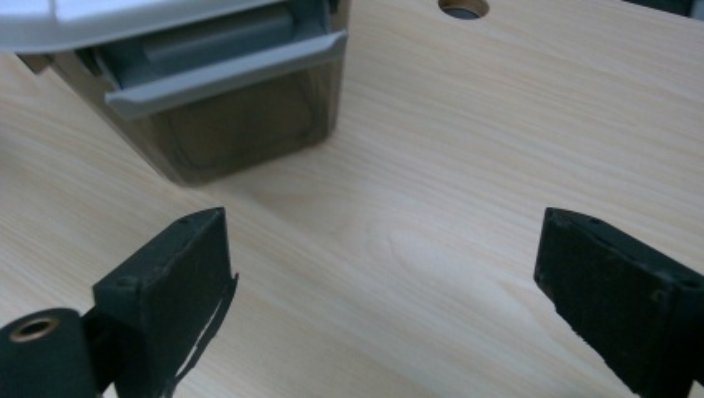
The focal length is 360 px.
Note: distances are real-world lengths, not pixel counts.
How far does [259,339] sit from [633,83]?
34.2 centimetres

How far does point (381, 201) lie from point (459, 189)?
0.053 meters

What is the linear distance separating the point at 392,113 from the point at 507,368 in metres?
0.181

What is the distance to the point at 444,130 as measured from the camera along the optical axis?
263 millimetres

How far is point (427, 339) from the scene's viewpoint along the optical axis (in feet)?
0.617

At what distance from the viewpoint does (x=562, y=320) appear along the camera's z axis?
194 millimetres

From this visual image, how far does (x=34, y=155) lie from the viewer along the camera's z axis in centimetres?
24.5

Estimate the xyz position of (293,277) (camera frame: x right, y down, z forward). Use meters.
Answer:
(-0.033, 0.045, 0.204)

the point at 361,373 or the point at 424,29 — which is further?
the point at 424,29

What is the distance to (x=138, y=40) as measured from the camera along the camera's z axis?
147 millimetres

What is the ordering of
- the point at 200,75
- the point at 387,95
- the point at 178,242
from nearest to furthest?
the point at 178,242, the point at 200,75, the point at 387,95

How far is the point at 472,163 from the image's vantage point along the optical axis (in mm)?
248

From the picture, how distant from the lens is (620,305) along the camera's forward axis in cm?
7.1

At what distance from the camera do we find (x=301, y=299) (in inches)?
7.78

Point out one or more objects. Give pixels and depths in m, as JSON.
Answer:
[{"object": "grey side latch", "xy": [224, 70], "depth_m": 0.160}]

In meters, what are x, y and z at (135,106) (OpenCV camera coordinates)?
(-0.093, -0.039, 0.154)

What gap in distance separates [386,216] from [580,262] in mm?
148

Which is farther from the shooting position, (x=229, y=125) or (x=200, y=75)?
(x=229, y=125)
